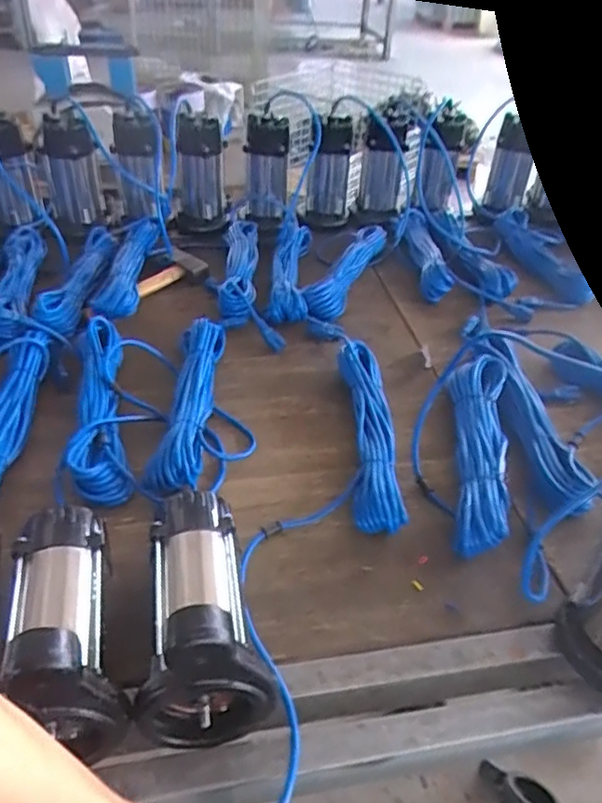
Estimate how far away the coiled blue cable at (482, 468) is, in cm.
84.0
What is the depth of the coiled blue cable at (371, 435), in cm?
85.8
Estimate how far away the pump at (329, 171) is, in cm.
134.2
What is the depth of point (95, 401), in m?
0.85
